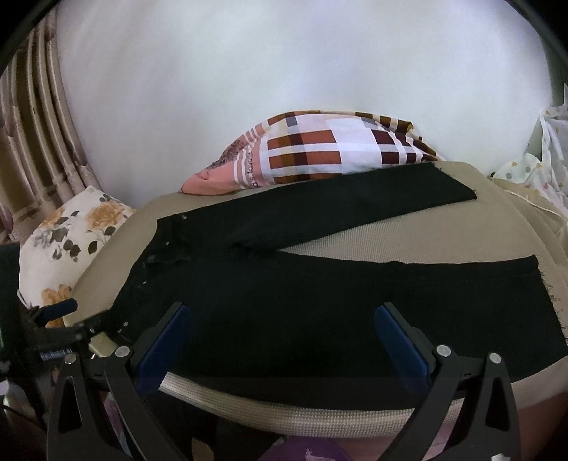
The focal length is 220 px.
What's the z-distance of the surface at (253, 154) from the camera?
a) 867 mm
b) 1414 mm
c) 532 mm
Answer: c
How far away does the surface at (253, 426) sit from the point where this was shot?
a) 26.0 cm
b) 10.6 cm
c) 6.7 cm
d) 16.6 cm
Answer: d
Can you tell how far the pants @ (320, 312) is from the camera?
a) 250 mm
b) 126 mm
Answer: a
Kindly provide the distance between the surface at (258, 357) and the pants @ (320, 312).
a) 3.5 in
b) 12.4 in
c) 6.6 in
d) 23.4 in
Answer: a
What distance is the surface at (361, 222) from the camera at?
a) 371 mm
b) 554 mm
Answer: a
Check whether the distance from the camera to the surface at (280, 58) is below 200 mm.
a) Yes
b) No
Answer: b
